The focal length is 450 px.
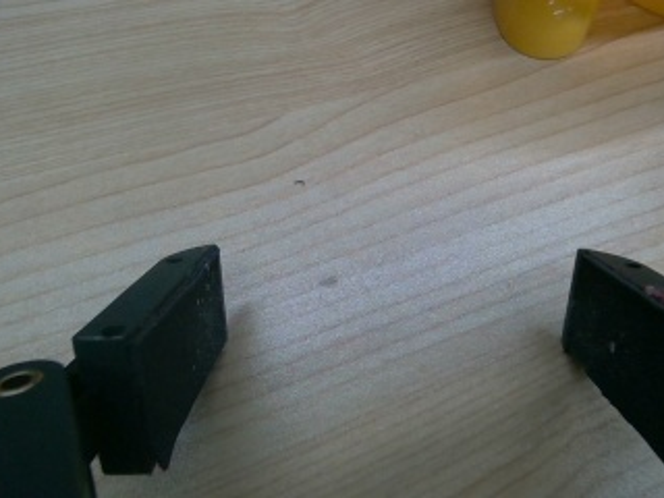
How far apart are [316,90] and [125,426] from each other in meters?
0.11

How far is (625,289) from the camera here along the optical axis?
0.235ft

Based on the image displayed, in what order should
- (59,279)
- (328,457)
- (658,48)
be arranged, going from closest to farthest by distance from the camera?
1. (328,457)
2. (59,279)
3. (658,48)

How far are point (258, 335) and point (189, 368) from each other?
2.9 cm

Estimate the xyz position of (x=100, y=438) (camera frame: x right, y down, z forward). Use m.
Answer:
(-0.033, 0.027, 0.064)

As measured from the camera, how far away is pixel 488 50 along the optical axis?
0.15m

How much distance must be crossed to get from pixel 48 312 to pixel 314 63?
0.340ft

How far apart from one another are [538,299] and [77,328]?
108mm

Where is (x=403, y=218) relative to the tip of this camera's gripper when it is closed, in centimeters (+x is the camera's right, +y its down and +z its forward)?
(0.4, -1.5, 0.4)

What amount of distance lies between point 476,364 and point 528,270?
0.03 meters

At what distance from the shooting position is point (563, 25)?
0.14m

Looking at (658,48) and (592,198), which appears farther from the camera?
(658,48)

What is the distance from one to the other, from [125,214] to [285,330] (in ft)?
0.18

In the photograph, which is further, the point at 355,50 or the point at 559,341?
the point at 355,50

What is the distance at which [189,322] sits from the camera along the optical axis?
0.08 meters

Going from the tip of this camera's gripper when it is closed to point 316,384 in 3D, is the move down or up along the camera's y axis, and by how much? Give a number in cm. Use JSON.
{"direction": "down", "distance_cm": 2.2}

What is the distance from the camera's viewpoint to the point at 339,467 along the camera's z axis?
0.295 feet

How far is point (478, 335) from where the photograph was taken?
3.99 inches

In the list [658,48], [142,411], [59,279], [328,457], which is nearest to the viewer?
[142,411]

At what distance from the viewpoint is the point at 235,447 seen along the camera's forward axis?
0.304ft

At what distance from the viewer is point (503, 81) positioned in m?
0.14

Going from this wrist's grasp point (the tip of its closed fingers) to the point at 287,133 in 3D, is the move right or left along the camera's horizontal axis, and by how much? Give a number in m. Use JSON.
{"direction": "left", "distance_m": 0.027}

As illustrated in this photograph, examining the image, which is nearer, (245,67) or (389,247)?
(389,247)

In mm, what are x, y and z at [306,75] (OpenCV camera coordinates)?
(-8, -55, 143)

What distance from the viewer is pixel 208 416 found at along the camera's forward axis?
9.6cm

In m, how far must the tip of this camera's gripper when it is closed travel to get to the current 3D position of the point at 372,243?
0.01

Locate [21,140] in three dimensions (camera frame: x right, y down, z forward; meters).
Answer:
(-0.090, -0.032, 0.134)
